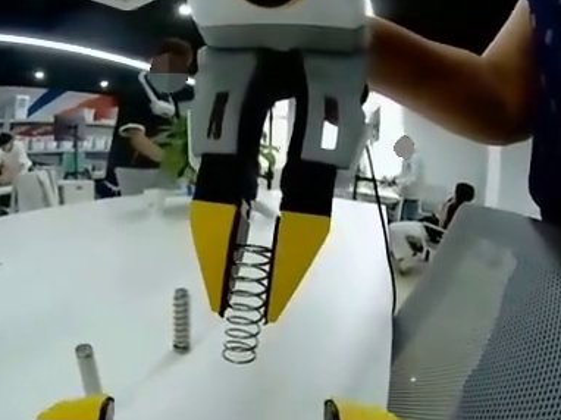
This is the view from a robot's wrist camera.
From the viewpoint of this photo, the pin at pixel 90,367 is 13.5 cm away.
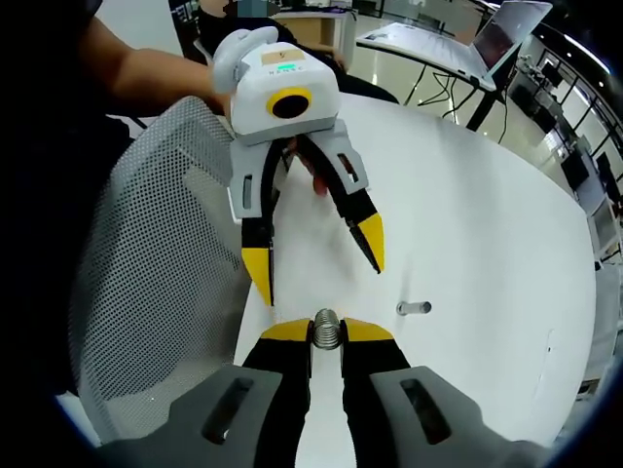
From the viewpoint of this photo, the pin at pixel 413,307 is 17.8 cm away.
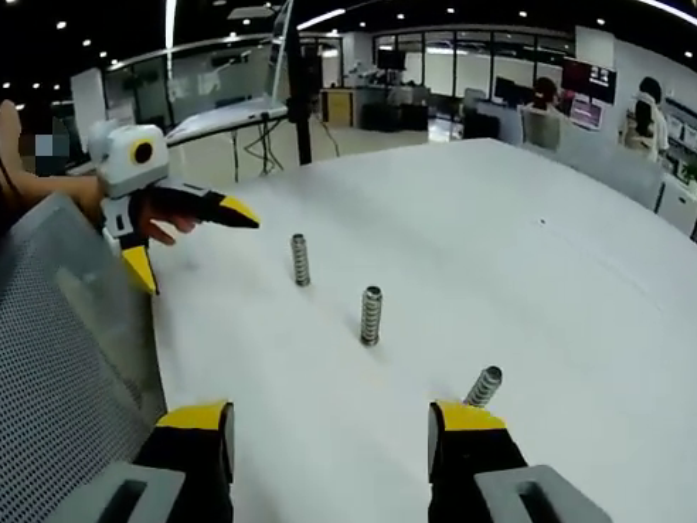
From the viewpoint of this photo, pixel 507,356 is 23.7 cm away.
